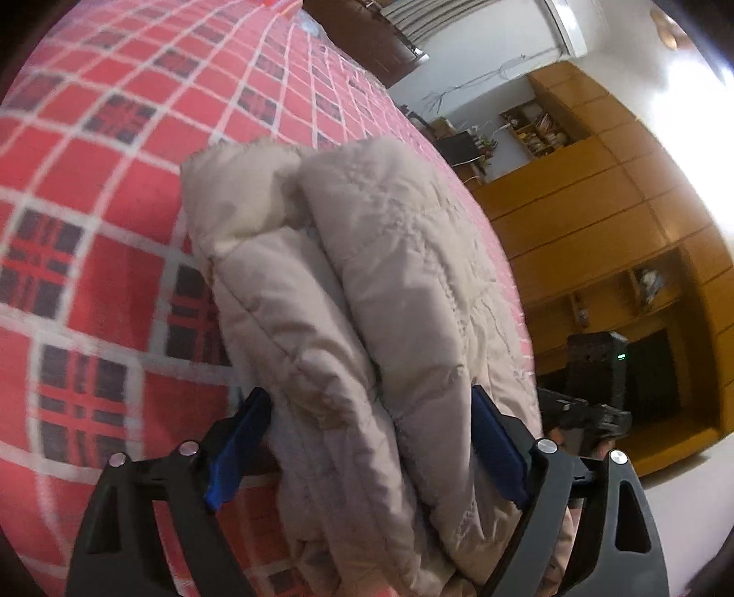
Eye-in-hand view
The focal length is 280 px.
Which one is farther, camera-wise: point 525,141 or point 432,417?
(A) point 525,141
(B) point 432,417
(A)
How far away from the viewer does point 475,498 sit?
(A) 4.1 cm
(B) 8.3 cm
(B)
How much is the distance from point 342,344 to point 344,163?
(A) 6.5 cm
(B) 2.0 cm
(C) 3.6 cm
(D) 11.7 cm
(A)
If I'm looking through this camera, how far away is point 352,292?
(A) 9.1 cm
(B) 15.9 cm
(A)
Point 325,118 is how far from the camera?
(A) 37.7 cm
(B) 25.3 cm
(B)
